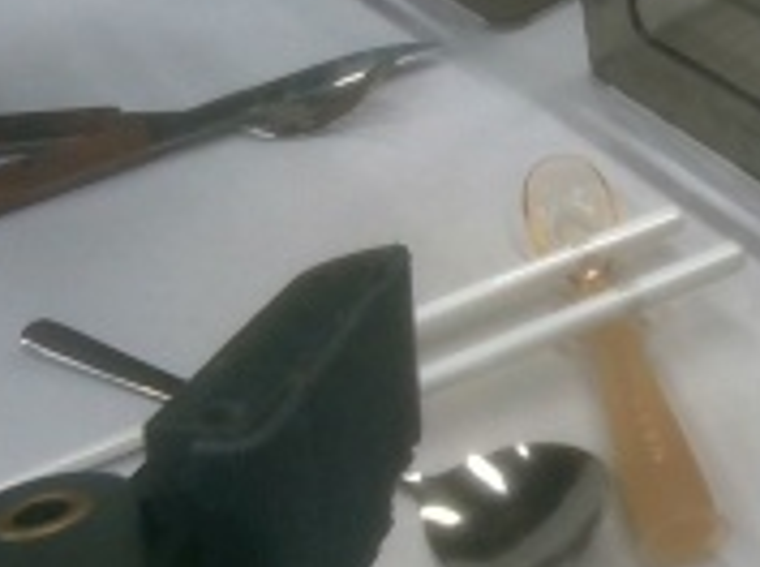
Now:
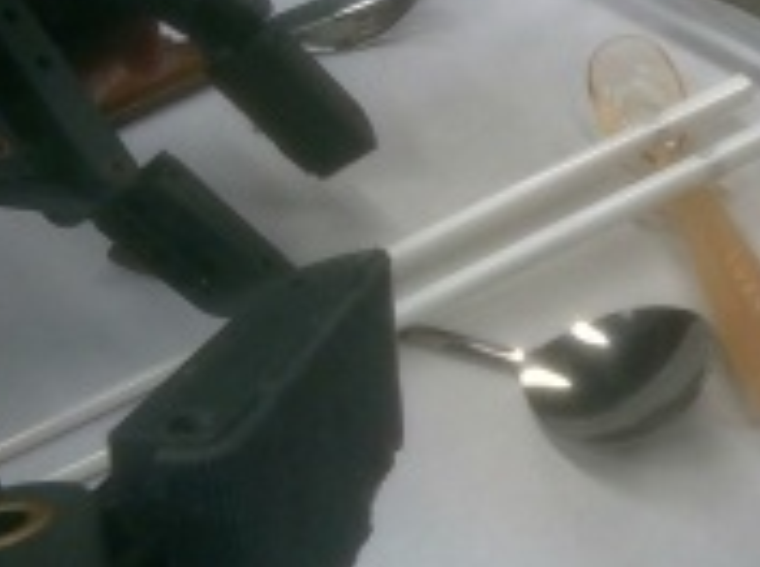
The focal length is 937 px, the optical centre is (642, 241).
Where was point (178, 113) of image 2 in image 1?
[119, 188]
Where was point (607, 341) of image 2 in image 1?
[501, 479]
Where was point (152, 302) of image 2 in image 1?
[63, 392]
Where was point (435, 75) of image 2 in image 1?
[377, 171]
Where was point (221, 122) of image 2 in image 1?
[159, 202]
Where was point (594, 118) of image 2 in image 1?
[526, 235]
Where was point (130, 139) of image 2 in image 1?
[63, 211]
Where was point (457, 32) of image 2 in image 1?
[404, 127]
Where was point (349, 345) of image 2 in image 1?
on the gripper
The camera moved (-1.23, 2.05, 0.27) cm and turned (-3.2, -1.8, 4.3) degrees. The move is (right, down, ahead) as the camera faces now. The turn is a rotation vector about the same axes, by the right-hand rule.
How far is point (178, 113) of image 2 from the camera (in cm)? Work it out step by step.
Same point in image 1: (119, 188)
Lens distortion: small
With the camera's turn undone = (119, 188) rotated by (3.2, 1.8, -4.3) degrees = (151, 175)
Disparity in y = 175 − 113 = 62 px
Pixels from centre = 175 − 241 = -66 px
Depth = (focal length × move down − pixels from centre × move ahead) / disparity = (937 × 2.05 − (-66) × 0.27) / 62 = (1920.85 − (-17.82)) / 62 = 1938.67 / 62 = 31.3 cm
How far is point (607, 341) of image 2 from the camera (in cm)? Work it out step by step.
Same point in image 1: (501, 479)
Lens distortion: small
With the camera's turn undone = (501, 479) rotated by (3.2, 1.8, -4.3) degrees = (549, 432)
Disparity in y = 432 − 341 = 91 px
Pixels from centre = 432 − 241 = 191 px
Depth = (focal length × move down − pixels from centre × move ahead) / disparity = (937 × 2.05 − 191 × 0.27) / 91 = (1920.85 − 51.57) / 91 = 1869.28 / 91 = 20.5 cm
